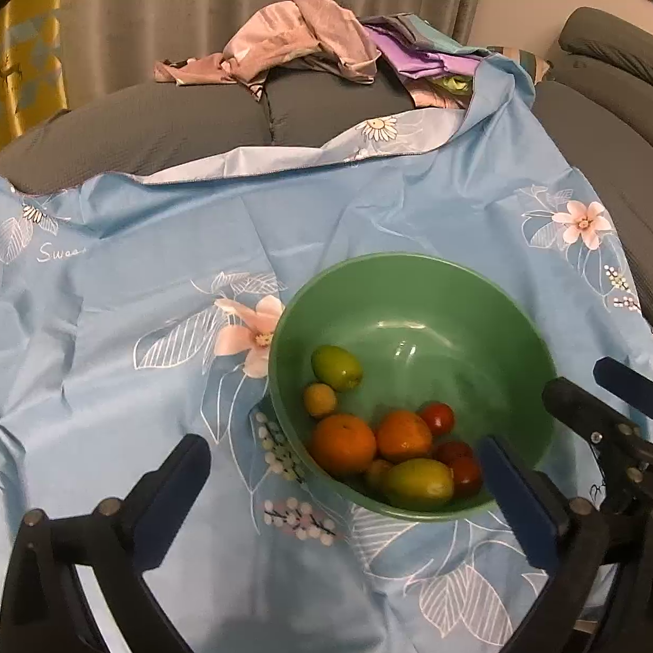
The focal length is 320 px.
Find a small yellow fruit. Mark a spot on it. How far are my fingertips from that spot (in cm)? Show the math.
Where the fingertips would meet: at (348, 430), depth ≈ 13.1 cm
Small yellow fruit: at (320, 399), depth ≈ 24.0 cm
Ahead = object depth - fingertip depth = 24.0 - 13.1 = 10.9 cm
Right of the fingertips ≈ -2.1 cm
Down from the fingertips ≈ 0.6 cm
Total distance = √(ahead² + right² + down²) = √(10.9² + (-2.1)² + 0.6²) = 11.1 cm
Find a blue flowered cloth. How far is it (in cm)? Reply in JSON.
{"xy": [136, 275], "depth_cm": 32.5}
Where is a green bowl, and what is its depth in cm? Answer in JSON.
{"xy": [400, 285], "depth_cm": 27.9}
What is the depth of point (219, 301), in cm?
27.1
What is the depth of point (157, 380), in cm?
24.7
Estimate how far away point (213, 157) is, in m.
0.399
